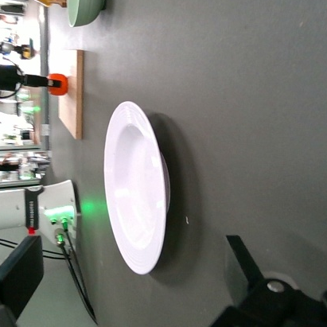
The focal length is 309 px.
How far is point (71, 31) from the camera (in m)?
0.920
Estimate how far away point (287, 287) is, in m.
0.103
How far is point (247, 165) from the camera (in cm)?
24.6
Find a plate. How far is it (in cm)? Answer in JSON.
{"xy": [136, 184], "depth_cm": 44.3}
